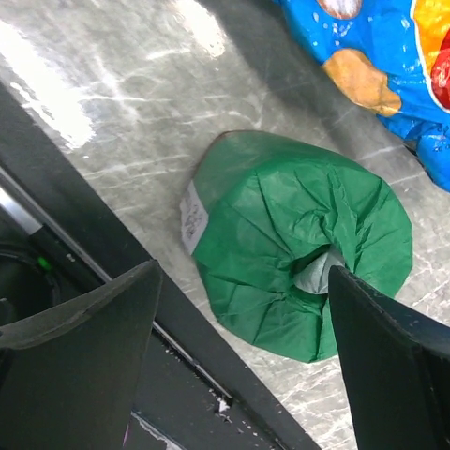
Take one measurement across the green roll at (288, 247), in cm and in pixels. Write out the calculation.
Physical span: about 10.3 cm
Edges: (243, 340), (336, 153)
Span in pixels = sqrt((336 - 243)^2 + (340 - 153)^2) = 209 px
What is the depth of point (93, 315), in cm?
9.2
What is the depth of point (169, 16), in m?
0.220
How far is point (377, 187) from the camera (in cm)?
17.5
